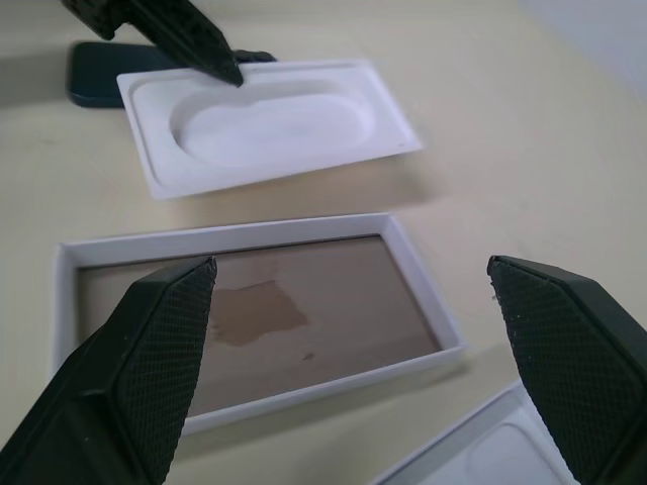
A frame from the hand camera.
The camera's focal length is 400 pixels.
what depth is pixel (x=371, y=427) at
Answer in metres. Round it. 0.17 meters
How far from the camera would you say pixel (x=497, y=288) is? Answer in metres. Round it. 0.10 meters
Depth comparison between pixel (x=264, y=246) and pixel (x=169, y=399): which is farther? pixel (x=264, y=246)
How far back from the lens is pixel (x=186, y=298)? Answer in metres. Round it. 0.08 meters
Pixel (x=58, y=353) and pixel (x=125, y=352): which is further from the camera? pixel (x=58, y=353)
